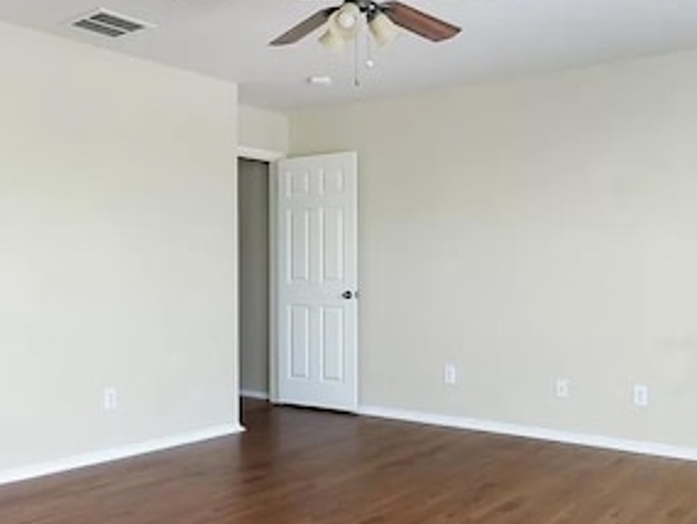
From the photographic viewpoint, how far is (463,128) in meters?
6.04

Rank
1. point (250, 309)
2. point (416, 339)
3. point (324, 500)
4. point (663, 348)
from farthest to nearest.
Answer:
1. point (250, 309)
2. point (416, 339)
3. point (663, 348)
4. point (324, 500)

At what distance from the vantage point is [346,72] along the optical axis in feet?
18.0

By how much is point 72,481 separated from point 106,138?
2073 millimetres

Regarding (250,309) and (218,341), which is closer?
(218,341)

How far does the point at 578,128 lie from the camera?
5.56m

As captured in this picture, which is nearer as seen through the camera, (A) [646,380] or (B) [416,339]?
(A) [646,380]

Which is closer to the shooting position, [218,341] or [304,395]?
[218,341]

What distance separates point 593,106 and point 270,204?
282 centimetres

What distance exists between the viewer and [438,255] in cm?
614

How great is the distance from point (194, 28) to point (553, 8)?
1.91 meters

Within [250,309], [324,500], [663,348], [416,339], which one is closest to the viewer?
[324,500]

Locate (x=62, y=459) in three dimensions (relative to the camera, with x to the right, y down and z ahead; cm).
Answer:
(-170, 116, 462)

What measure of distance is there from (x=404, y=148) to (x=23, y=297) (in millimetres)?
3143

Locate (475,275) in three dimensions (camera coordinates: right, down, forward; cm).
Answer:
(92, 10, 597)

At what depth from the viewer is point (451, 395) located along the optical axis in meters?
6.06

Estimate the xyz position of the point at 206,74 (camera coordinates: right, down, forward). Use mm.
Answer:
(-994, -1298, 5529)

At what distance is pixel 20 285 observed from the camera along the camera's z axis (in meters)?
4.44

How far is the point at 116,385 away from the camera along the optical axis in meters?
4.97

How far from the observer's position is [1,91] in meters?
4.33

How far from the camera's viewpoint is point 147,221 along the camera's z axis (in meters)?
5.22

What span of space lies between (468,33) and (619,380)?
2455mm

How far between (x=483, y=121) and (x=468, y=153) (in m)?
0.25
